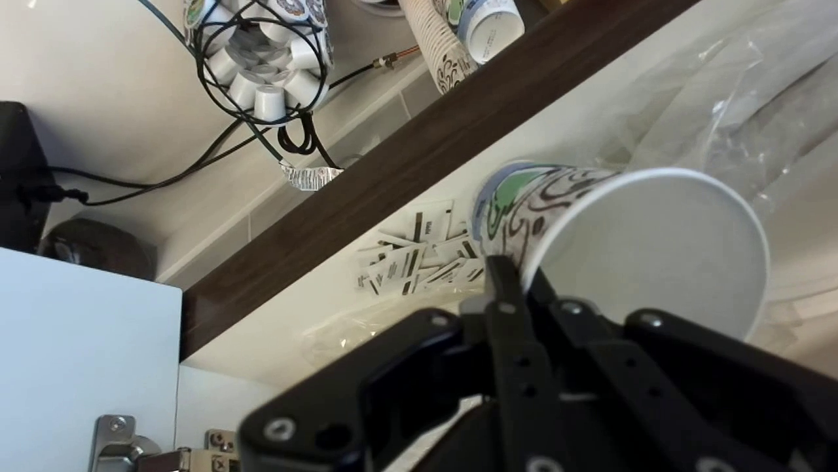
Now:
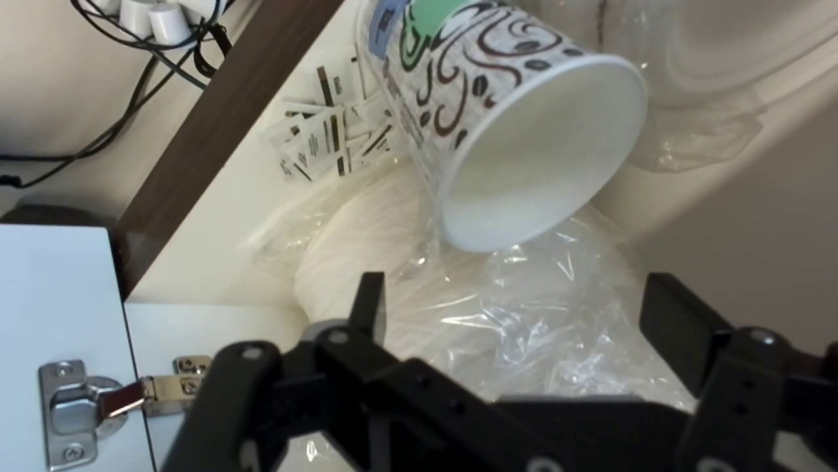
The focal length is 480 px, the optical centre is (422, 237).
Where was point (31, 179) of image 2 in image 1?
[99, 200]
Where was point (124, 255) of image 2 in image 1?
[191, 318]
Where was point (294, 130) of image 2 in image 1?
[381, 256]
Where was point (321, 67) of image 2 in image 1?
[420, 212]
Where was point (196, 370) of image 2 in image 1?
[223, 446]
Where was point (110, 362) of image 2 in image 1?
[155, 425]
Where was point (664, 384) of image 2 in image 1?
out of view
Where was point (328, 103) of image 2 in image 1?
[416, 240]
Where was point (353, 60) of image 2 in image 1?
[448, 212]
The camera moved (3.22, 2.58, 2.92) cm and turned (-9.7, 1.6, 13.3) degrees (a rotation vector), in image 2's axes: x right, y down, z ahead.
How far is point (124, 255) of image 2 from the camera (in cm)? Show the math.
Match in image 1: (191, 318)
Lens distortion: small
Corrected for the turn = (191, 318) rotated by (9.7, -1.6, -13.3) degrees = (195, 289)
Shift in x = 195 − 124 = 71 px
Pixels from centre = 195 − 422 = -227 px
Depth = (focal length × move right − pixels from centre × move ahead) ÷ shift = (480 × 3.22 − (-227) × 2.92) ÷ 71 = (1545.6 − (-662.84)) ÷ 71 = 2208.44 ÷ 71 = 31.1 cm
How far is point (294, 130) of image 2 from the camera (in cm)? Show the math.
Match in image 1: (381, 256)
Lens distortion: small
Corrected for the turn = (381, 256) rotated by (9.7, -1.6, -13.3) degrees = (363, 186)
Shift in x = 363 − 294 = 69 px
Pixels from centre = 363 − 422 = -59 px
Depth = (focal length × move right − pixels from centre × move ahead) ÷ shift = (480 × 3.22 − (-59) × 2.92) ÷ 69 = (1545.6 − (-172.28)) ÷ 69 = 1717.88 ÷ 69 = 24.9 cm
